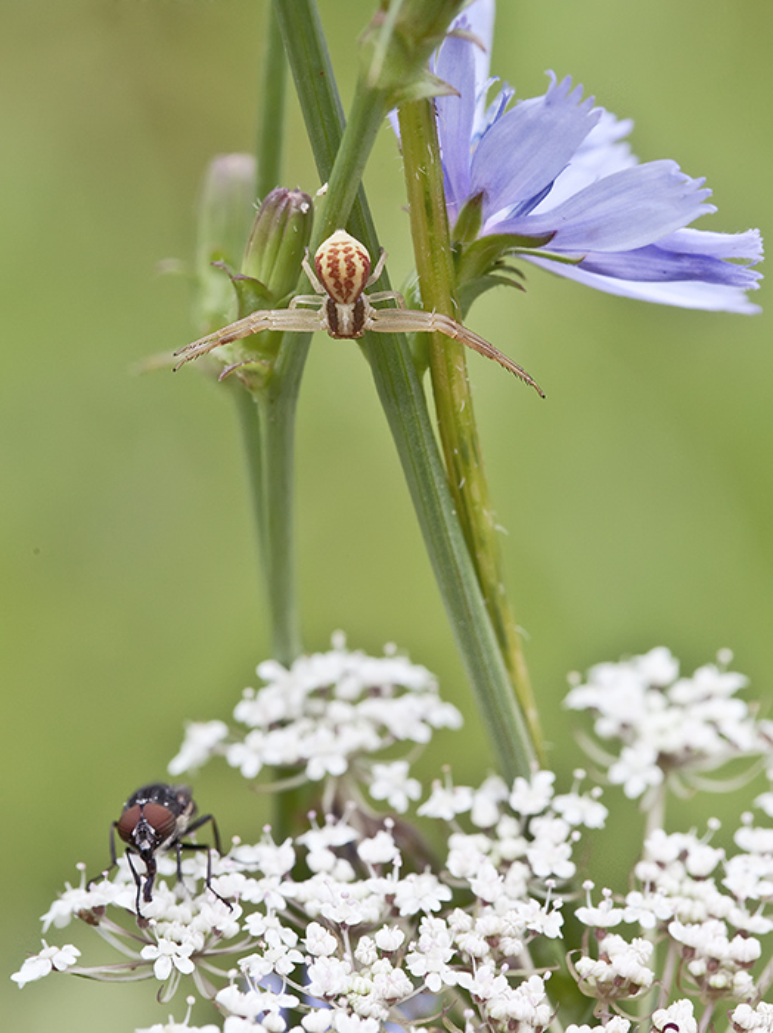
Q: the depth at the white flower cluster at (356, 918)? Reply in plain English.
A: Looking through the camera, the white flower cluster at (356, 918) is about 0.09 m away.
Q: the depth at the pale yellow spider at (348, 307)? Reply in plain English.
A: Looking through the camera, the pale yellow spider at (348, 307) is about 0.09 m away.
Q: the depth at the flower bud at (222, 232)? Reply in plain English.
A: Looking through the camera, the flower bud at (222, 232) is about 0.11 m away.
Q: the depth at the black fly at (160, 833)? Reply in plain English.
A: Looking through the camera, the black fly at (160, 833) is about 0.10 m away.
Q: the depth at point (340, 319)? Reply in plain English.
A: Looking through the camera, point (340, 319) is about 0.09 m away.
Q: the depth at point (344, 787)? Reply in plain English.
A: Looking through the camera, point (344, 787) is about 0.11 m away.
